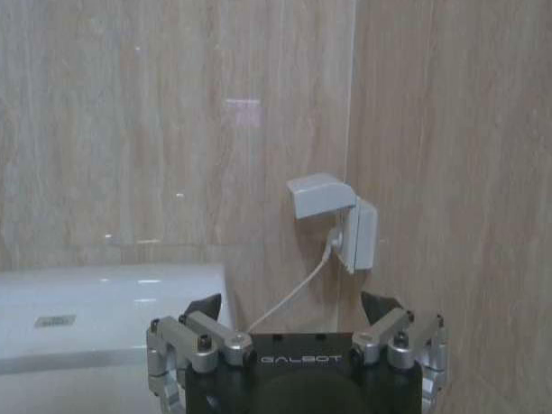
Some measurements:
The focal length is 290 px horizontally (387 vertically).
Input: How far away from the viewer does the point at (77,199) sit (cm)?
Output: around 57.1 cm
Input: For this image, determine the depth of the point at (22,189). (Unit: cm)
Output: around 55.0 cm
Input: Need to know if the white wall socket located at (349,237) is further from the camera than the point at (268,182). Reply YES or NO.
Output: NO
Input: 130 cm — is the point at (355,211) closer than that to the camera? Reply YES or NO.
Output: YES
